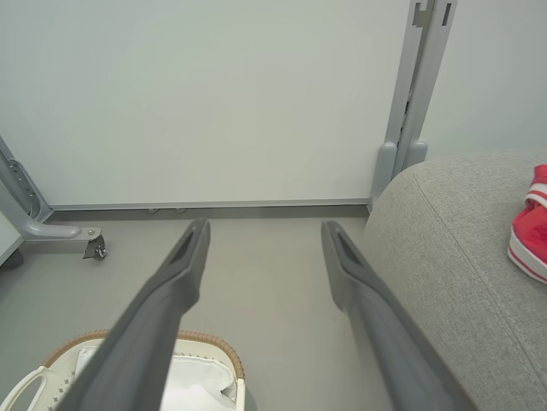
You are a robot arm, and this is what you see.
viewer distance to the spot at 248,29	51.6 centimetres
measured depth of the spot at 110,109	60.7 centimetres
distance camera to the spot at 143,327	6.5 centimetres
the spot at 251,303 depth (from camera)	59.9 centimetres
